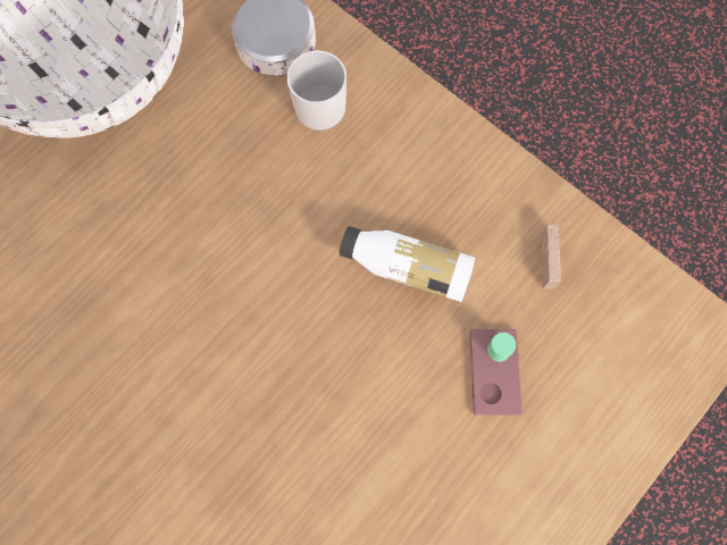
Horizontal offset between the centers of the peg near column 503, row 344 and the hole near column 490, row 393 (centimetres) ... 4
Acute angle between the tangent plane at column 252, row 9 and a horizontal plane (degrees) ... 0
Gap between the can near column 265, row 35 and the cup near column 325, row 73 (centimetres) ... 2
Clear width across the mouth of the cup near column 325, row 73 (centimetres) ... 5
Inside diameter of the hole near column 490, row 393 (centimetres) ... 2
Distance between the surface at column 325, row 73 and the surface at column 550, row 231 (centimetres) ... 28
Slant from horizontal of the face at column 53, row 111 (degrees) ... 40
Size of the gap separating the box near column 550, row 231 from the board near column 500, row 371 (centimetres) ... 5
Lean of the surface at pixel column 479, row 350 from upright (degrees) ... 90
